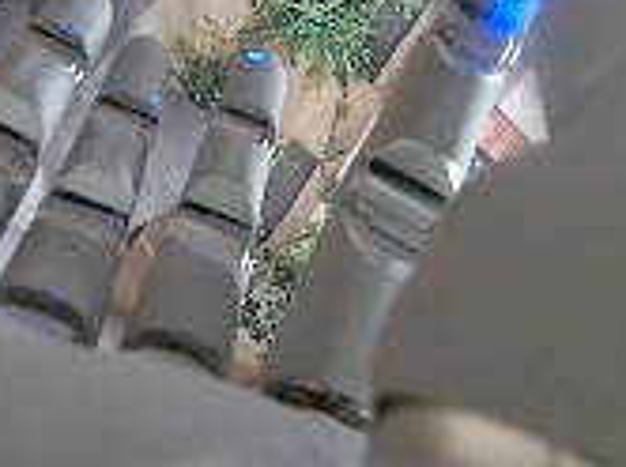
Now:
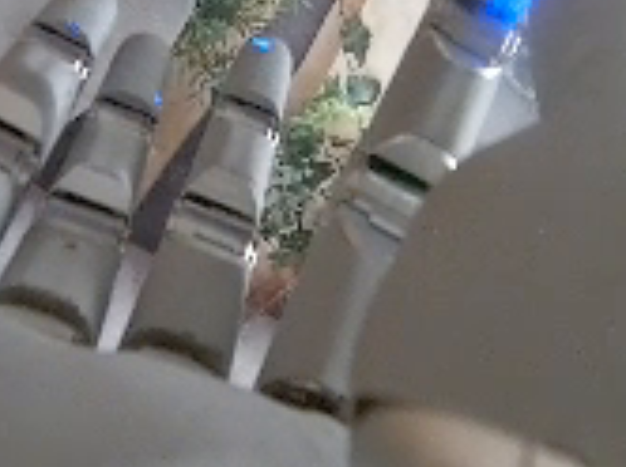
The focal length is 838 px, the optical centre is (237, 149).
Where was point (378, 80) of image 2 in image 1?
hidden
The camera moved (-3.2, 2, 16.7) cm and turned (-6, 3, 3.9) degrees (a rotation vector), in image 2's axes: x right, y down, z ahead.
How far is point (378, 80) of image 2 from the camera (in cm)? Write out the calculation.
Same point in image 1: hidden, so can't triangulate
Estimated depth ≈ 52.2 cm
